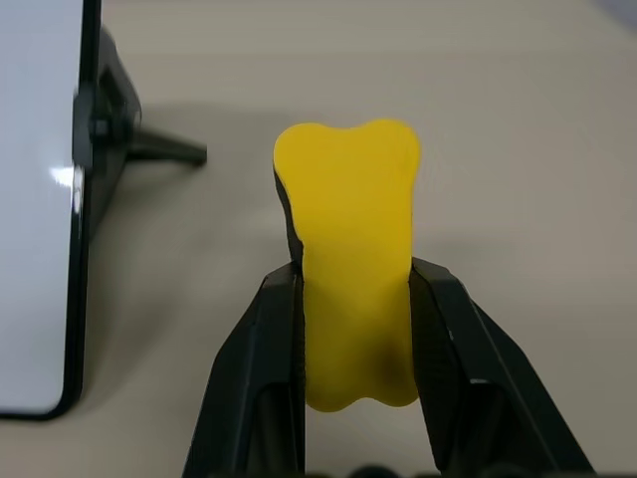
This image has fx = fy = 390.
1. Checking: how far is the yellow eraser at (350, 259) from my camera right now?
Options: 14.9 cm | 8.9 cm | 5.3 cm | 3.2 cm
8.9 cm
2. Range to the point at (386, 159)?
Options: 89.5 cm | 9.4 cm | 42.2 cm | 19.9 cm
9.4 cm
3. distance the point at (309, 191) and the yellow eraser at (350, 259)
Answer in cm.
1.8 cm
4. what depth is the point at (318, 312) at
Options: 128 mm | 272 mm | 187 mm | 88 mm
88 mm
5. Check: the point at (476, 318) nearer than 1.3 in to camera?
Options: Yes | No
No
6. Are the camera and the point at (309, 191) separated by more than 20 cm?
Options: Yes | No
No
